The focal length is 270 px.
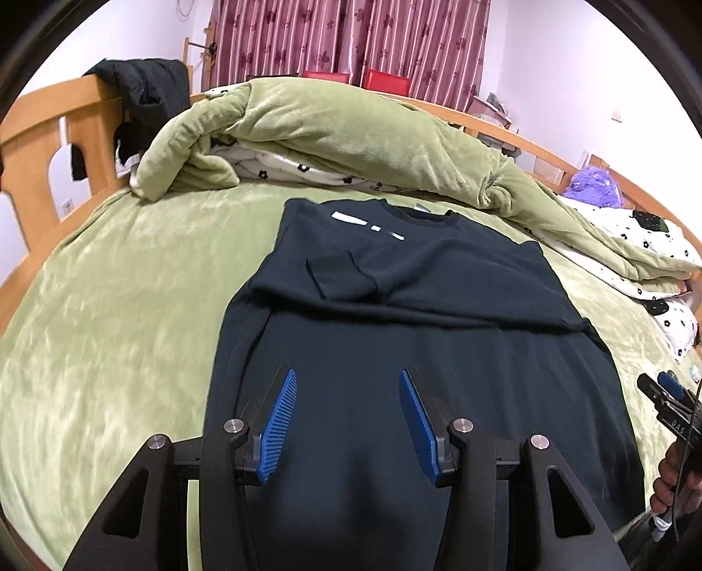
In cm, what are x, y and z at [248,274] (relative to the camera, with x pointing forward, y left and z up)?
(33.5, 12.7, 4.2)

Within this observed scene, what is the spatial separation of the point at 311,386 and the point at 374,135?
51.3cm

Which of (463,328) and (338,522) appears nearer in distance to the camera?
(338,522)

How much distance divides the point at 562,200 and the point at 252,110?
0.910 metres

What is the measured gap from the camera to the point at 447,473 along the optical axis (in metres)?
0.063

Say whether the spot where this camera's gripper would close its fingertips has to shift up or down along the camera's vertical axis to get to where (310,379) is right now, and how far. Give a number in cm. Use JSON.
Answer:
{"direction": "down", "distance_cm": 2.9}

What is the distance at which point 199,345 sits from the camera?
24.5cm

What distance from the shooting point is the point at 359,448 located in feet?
0.622

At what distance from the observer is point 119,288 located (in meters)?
0.286

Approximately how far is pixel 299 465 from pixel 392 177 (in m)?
0.573

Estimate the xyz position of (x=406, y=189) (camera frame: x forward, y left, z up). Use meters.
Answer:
(0.629, -0.151, 0.295)

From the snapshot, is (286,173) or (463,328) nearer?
(463,328)

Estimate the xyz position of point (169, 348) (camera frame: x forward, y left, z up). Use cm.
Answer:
(23.6, 18.4, -4.4)

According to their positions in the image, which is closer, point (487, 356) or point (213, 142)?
point (487, 356)

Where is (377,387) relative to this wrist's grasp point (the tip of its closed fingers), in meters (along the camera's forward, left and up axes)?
(0.103, -0.027, -0.037)

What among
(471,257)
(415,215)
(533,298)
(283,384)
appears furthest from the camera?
(415,215)

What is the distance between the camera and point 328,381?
0.231 metres

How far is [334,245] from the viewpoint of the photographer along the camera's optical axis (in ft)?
1.195

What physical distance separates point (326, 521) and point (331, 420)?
0.083 metres

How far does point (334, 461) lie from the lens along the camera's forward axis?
7.05 inches

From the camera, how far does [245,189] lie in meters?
0.550

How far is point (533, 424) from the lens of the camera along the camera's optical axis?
0.211 metres

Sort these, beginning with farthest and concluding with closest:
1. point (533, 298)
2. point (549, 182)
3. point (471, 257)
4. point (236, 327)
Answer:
1. point (549, 182)
2. point (471, 257)
3. point (533, 298)
4. point (236, 327)

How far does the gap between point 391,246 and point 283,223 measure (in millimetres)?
173

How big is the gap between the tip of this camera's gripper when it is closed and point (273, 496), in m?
0.113

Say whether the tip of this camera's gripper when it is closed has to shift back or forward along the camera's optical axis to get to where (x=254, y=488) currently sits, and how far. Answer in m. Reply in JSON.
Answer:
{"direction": "forward", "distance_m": 0.022}

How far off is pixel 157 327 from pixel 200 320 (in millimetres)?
56
